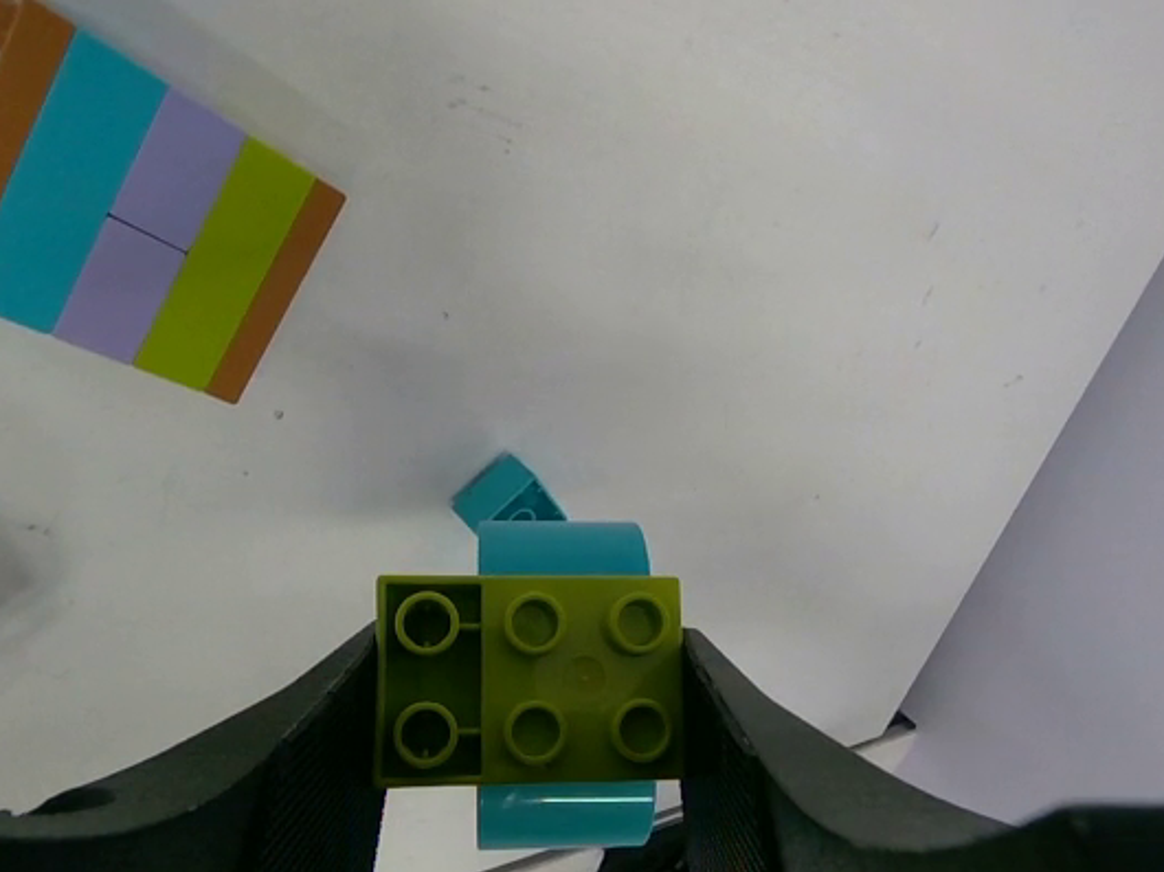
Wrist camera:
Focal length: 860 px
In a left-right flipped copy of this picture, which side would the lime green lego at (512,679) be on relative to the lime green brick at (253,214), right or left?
left
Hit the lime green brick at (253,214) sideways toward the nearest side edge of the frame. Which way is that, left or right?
left
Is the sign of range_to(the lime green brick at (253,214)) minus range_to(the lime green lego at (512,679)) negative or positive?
positive
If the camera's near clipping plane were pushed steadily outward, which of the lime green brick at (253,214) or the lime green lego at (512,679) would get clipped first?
the lime green lego
